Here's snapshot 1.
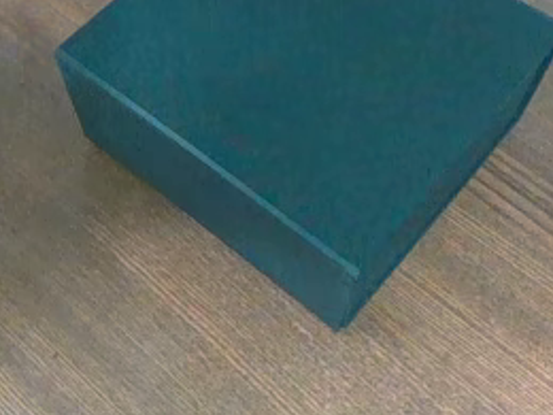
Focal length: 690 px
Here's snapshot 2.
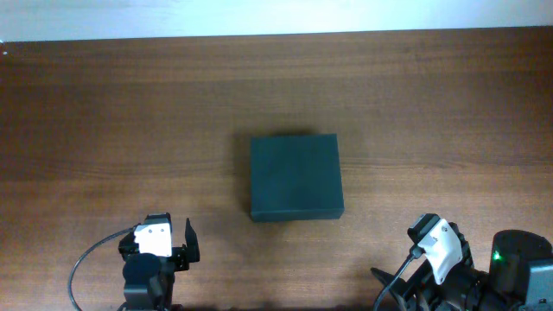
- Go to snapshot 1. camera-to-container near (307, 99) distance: 354 mm
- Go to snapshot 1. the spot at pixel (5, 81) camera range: 465 mm
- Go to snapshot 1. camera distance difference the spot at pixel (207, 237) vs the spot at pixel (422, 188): 80 mm
